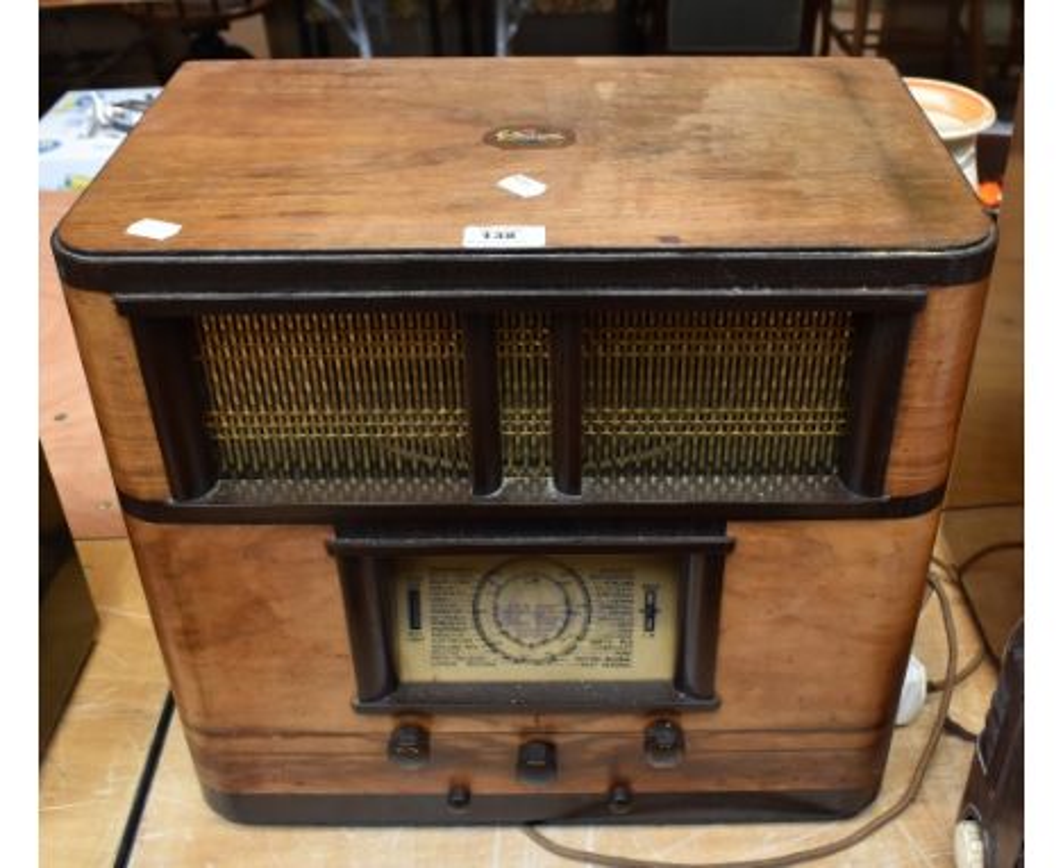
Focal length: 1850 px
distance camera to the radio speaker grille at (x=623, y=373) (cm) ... 96.4
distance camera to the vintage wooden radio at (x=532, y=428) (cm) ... 97.7
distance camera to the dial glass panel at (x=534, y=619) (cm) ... 105.6
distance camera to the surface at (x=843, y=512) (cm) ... 98.0
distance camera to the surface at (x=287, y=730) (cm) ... 108.7
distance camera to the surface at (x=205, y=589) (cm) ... 102.4
